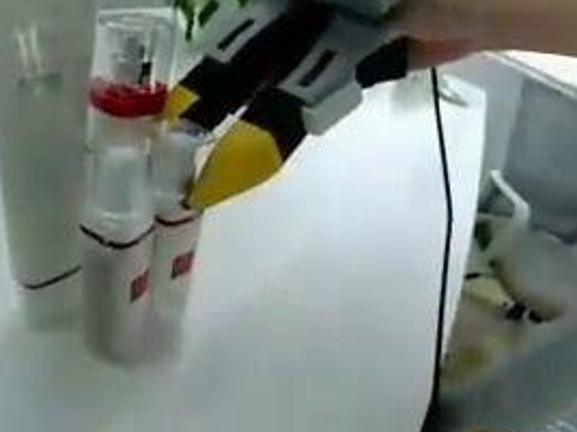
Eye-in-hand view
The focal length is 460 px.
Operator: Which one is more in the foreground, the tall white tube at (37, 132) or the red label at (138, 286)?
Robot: tall white tube
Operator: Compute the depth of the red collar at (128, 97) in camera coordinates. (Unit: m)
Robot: 0.21
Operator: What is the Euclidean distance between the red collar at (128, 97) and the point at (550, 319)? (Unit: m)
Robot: 1.31
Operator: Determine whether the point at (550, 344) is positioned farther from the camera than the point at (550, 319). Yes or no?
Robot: No.
